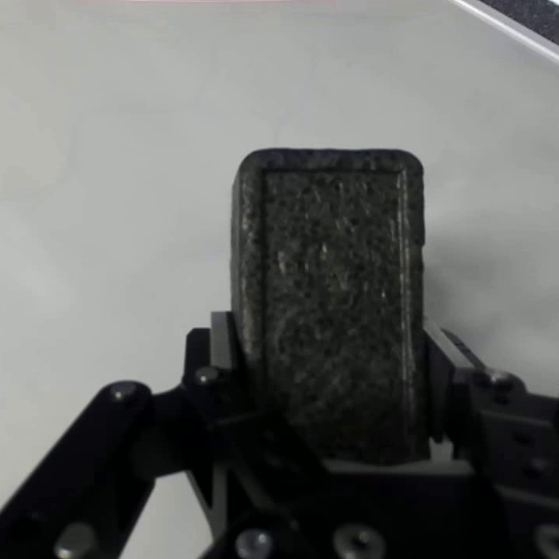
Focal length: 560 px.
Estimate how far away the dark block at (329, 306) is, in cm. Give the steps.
True span ~ 4.9 cm
Edge pixels: (230, 309), (422, 304)
Span in the image = sqrt((422 - 230)**2 + (309 - 304)**2) = 192 px
Depth = focal length * true span / span in the image = 560 * 4.9 / 192 = 14.3 cm
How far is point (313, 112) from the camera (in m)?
0.332
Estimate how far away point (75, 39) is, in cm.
32.5
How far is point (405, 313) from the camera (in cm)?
14.4
